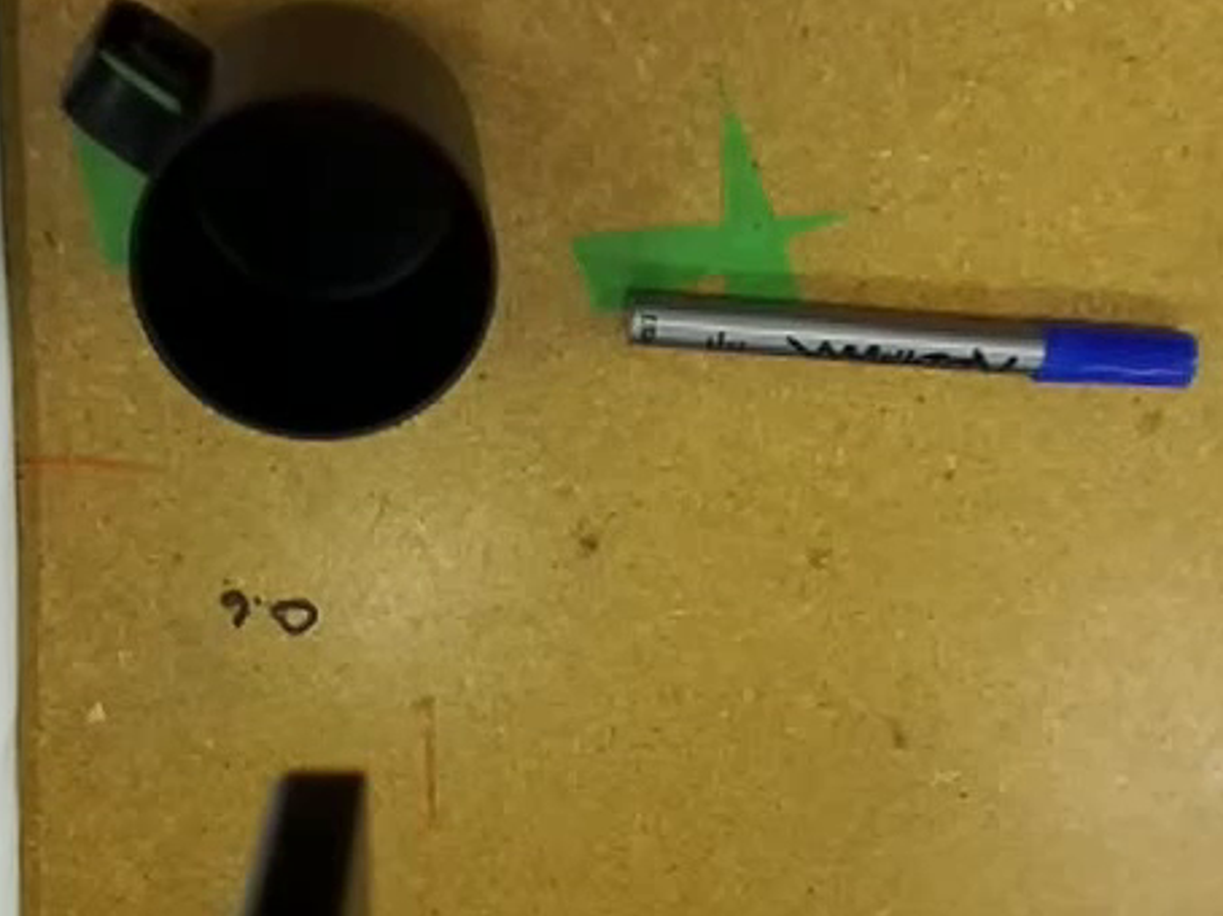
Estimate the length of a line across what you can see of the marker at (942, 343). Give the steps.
Real size ~ 16.8 cm
Edge pixels: (628, 321), (1195, 362)
Size in pixels = sqrt((1195 - 628)**2 + (362 - 321)**2) = 568 px
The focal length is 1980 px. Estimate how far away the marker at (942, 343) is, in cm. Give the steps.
Depth = focal length * real size / size in pixels = 1980 * 16.8 / 568 = 58.6 cm
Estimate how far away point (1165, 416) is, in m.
0.60
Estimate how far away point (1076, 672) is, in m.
0.65
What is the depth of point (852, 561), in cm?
62.5
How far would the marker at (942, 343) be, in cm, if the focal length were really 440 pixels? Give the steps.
Depth = focal length * real size / size in pixels = 440 * 16.8 / 568 = 13.0 cm
